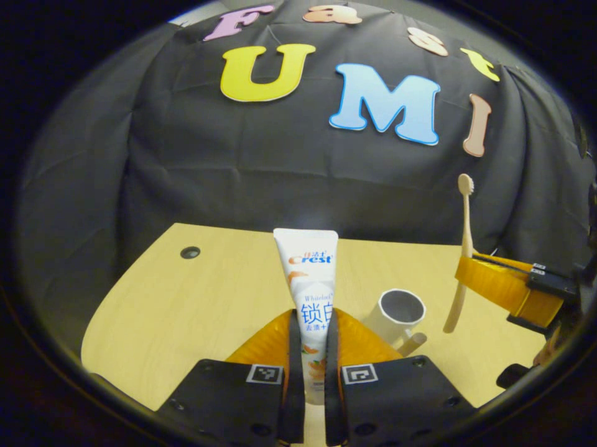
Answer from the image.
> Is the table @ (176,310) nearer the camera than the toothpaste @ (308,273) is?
no
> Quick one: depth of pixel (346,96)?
55.9 centimeters
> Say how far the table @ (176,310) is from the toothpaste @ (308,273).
38.4 centimeters
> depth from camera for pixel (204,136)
67.2 centimeters
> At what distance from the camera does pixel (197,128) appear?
65.2 centimeters
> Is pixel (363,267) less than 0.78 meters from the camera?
yes
